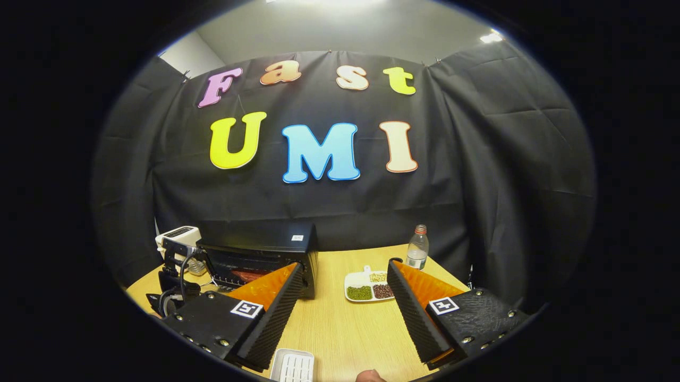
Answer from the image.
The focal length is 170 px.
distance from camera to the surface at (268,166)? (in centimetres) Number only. 68.6
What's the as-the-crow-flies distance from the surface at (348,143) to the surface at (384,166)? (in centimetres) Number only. 19.6
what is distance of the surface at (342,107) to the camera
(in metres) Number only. 0.706
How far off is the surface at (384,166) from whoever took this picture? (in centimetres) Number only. 72.4
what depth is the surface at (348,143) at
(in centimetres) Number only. 70.7
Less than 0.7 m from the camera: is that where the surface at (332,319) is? yes
